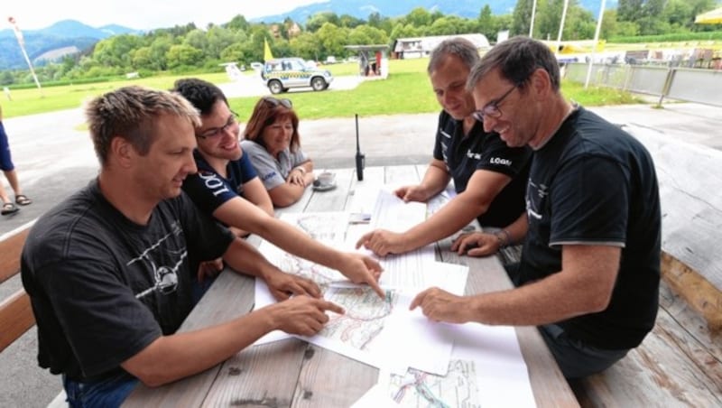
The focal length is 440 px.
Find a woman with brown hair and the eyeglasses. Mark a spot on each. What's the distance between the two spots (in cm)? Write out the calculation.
Woman with brown hair: at (278, 151), depth ≈ 228.4 cm
Eyeglasses: at (492, 107), depth ≈ 117.9 cm
Difference in the image plane ≈ 78.2 cm
Depth difference = 228.4 - 117.9 = 110.5 cm
Total distance = √(difference in the image plane² + depth difference²) = √(78.2² + 110.5²) = 135.4 cm
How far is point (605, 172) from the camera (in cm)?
94.7
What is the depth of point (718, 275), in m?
1.33
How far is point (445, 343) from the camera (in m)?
0.94
